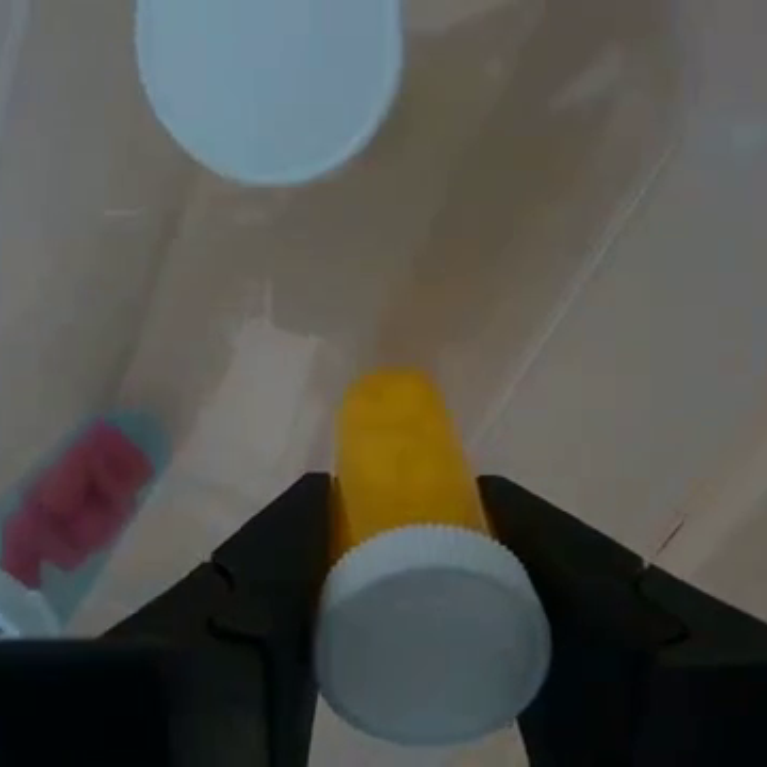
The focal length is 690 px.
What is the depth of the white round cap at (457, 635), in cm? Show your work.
Real size ≈ 2.4 cm
Opposite edges: (316, 635), (548, 635)
Size in the image = 548 - 316 = 232 px
Distance from the camera = focal length · real size / size in the image = 690 · 2.4 / 232 = 7.1 cm
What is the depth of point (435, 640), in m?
0.07
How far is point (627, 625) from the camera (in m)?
0.06
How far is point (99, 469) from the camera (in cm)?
14.9
